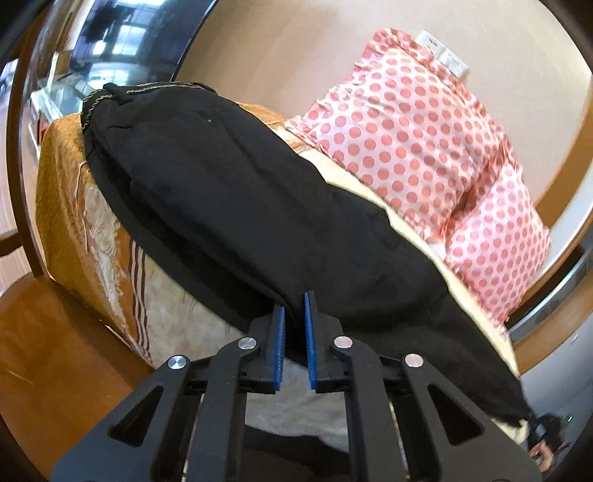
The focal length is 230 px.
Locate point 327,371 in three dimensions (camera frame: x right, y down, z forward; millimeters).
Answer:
(10, 41, 64)

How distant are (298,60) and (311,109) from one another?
0.201m

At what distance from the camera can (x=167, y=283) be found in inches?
5.22

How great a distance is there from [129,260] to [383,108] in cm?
58.9

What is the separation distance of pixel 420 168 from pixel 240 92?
614 millimetres

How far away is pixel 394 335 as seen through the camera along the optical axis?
0.166 meters

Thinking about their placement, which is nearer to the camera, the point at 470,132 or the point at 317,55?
the point at 470,132

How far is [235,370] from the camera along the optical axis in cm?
6.1

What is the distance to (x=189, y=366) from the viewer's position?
2.42 inches

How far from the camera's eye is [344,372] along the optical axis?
0.065m

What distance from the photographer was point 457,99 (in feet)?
1.408

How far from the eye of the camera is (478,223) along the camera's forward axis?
1.695 feet

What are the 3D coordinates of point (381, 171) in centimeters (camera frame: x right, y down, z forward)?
(20.5, -17.1, 50.9)

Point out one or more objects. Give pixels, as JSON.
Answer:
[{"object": "orange cover", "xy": [62, 193]}, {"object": "striped waistband", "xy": [111, 94]}]

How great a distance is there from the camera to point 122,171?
0.126m

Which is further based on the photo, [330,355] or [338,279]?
[338,279]

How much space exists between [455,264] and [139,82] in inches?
46.81

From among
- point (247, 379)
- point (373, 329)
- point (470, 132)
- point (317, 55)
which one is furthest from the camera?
point (317, 55)
